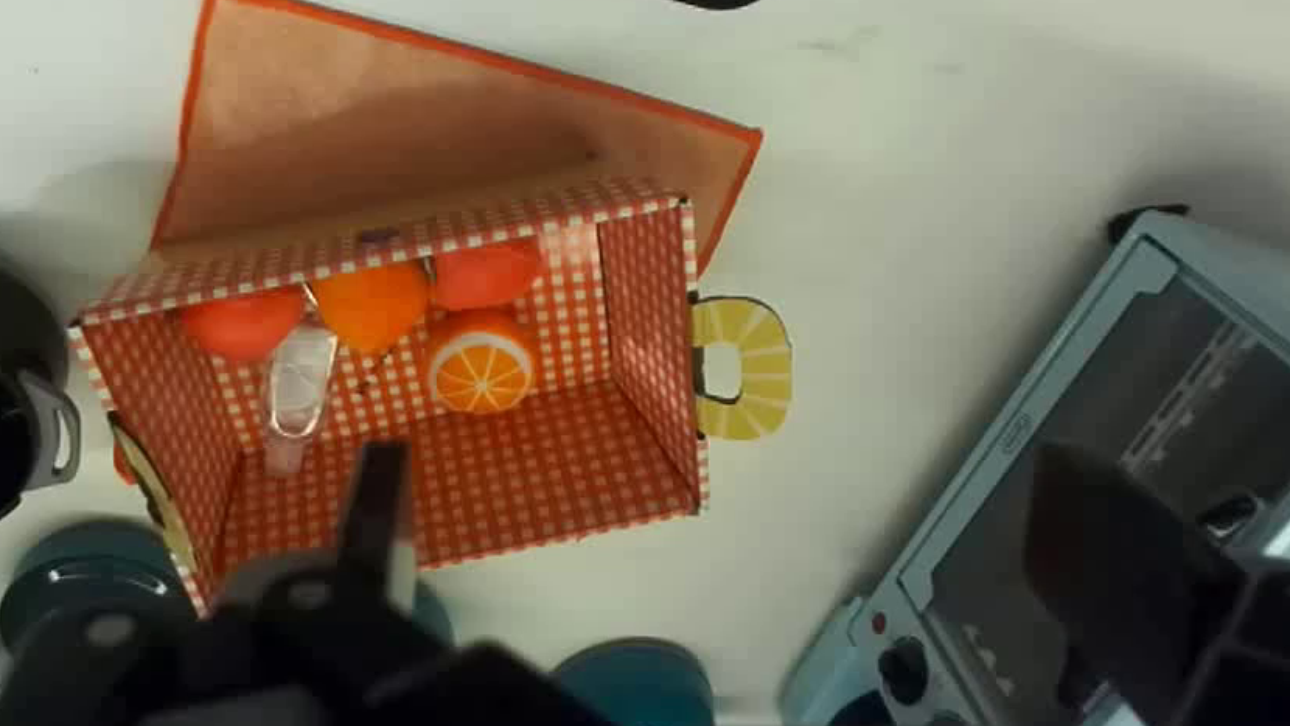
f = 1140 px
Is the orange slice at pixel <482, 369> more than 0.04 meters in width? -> Yes.
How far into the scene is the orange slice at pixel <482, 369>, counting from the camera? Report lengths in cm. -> Maybe 56.5 centimeters.
